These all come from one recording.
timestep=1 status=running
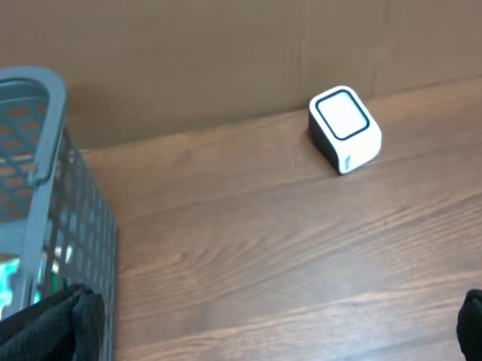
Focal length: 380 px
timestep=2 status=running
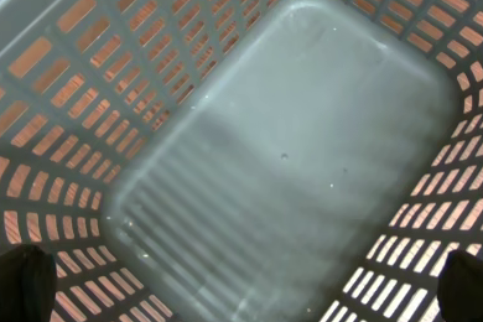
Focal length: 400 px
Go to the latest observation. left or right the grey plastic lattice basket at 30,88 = left
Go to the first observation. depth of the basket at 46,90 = 39.0 cm
